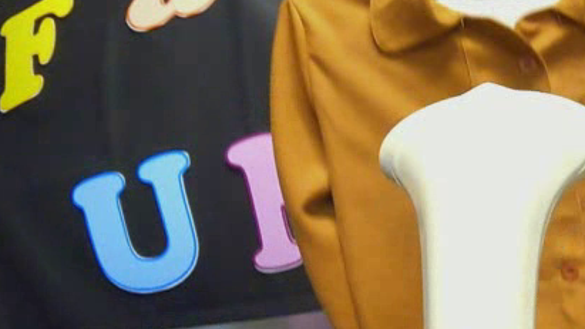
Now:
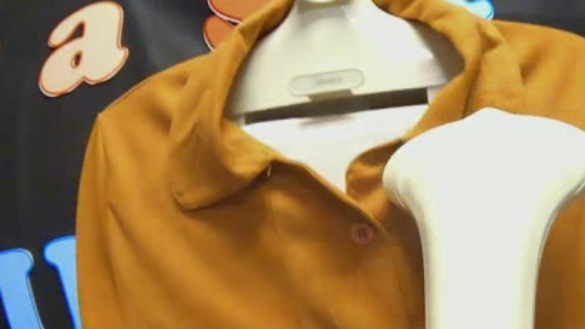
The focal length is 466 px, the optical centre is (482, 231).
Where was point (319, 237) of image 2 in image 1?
[498, 66]
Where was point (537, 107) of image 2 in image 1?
out of view
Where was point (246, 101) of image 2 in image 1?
out of view
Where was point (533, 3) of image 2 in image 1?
out of view
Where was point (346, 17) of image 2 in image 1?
out of view
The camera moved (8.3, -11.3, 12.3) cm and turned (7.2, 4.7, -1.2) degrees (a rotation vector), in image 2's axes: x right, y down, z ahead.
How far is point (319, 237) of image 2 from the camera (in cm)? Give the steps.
In image 1: (498, 66)
Lens distortion: too large to triangulate
Estimated depth ~ 27.3 cm
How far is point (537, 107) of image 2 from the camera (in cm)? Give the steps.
In image 1: out of view, so can't triangulate
Estimated depth ~ 30.2 cm
